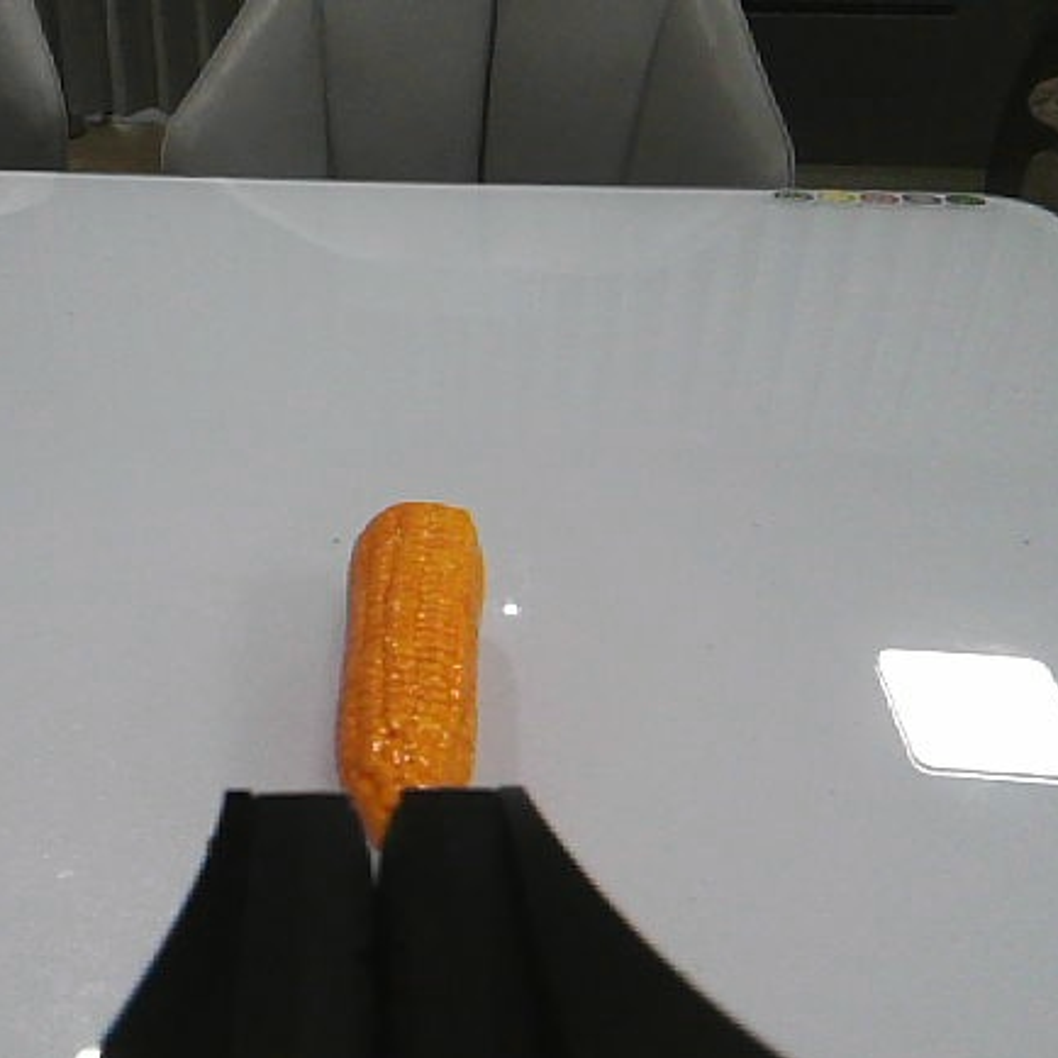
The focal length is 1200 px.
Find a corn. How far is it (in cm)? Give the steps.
Location: (413, 654)
Edges: (342, 672), (475, 678)
Apparent size = √((475 - 342)² + (678 - 672)²) = 133 px
True size ≈ 3.7 cm
Depth = focal length × true size / apparent size = 1200 × 3.7 / 133 = 33.4 cm
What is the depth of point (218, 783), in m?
0.346
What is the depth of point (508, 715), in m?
0.372
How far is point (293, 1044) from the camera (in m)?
0.080
